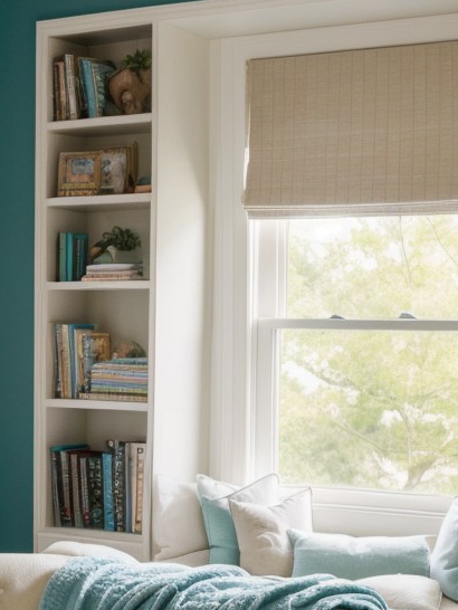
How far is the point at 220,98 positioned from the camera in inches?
167

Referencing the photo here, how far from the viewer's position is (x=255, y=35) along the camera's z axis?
4154mm

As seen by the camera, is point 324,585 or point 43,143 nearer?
point 324,585

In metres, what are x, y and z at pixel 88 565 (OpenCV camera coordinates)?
(-0.36, 0.66, 2.92)

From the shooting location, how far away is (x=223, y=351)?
424cm

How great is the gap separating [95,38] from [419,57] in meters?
1.20

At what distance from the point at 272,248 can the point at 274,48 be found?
2.41 ft

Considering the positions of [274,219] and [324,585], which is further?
[274,219]

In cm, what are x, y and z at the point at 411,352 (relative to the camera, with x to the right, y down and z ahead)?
(63, 16, 400)

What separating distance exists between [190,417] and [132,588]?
4.61ft

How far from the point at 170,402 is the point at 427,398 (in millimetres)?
888

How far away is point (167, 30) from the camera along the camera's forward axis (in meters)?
3.94

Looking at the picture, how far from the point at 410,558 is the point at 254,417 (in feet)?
2.75

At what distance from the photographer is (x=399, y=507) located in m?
4.00

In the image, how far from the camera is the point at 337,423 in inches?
162

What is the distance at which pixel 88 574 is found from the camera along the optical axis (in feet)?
9.35

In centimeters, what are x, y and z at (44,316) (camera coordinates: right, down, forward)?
(-67, 4, 410)

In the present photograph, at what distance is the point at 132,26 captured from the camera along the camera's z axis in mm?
3961

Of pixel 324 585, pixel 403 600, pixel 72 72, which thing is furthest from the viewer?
pixel 72 72

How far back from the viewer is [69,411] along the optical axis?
422cm

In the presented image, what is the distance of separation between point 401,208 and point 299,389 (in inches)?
30.2

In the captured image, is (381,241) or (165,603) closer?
(165,603)

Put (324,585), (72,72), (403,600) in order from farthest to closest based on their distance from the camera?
(72,72), (403,600), (324,585)
